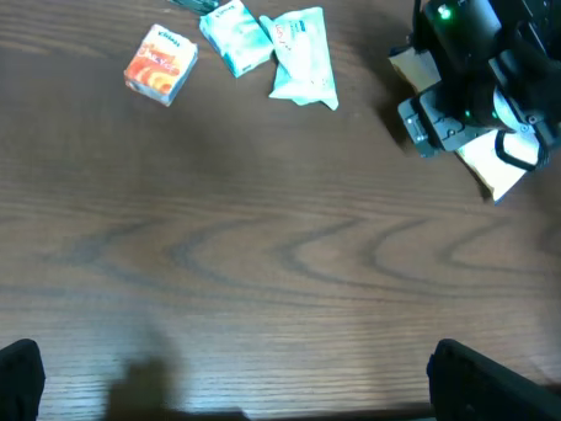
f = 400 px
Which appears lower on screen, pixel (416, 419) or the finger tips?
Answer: Pixel (416, 419)
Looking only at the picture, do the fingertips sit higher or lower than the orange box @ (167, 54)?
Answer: Lower
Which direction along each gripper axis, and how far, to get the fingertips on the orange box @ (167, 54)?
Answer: Left: 67mm / up: 46mm / forward: 386mm
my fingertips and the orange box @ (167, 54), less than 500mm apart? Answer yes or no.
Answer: Yes
